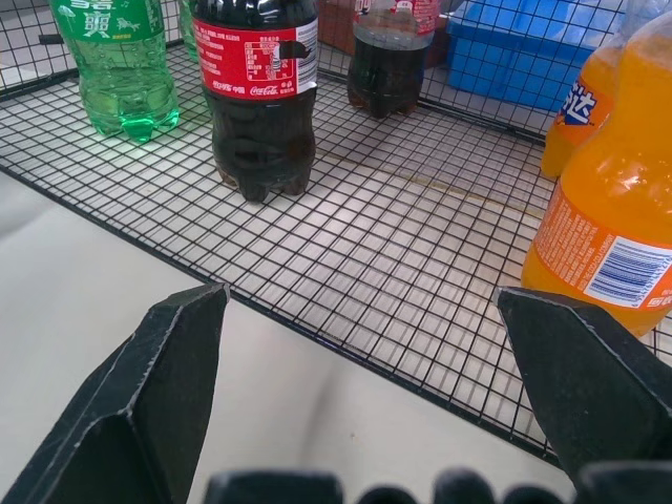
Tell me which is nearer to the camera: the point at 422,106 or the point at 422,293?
the point at 422,293

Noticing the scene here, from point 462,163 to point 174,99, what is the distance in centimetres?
22.6

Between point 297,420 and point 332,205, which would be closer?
point 297,420

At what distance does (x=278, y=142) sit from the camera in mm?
240

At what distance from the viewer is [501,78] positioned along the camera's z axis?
0.396 metres

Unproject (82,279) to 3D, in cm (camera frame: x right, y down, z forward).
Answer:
(-12.5, 1.4, 20.6)

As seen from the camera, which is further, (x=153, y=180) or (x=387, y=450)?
(x=153, y=180)

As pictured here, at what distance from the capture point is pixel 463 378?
0.183 metres

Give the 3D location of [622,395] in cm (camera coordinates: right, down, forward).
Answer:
(4.5, 2.2, 6.4)

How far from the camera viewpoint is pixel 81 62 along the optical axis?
26.5 centimetres

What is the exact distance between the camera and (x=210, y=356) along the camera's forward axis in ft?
0.290

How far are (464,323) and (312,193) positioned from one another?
0.427 feet

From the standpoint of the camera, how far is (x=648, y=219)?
151 mm

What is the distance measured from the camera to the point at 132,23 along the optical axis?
25.8 centimetres

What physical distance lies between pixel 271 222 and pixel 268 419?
4.83 inches

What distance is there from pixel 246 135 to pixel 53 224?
12.1cm

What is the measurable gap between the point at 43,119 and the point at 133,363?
336 mm

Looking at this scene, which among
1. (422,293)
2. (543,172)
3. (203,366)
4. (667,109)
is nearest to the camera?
(203,366)

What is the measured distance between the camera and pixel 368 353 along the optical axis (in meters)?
0.189

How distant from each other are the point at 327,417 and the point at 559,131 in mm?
256

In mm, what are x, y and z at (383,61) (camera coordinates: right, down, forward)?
(43, -153, 329)

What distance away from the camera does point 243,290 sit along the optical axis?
0.210 meters

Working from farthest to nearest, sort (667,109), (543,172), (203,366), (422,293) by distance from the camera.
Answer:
(543,172), (422,293), (667,109), (203,366)
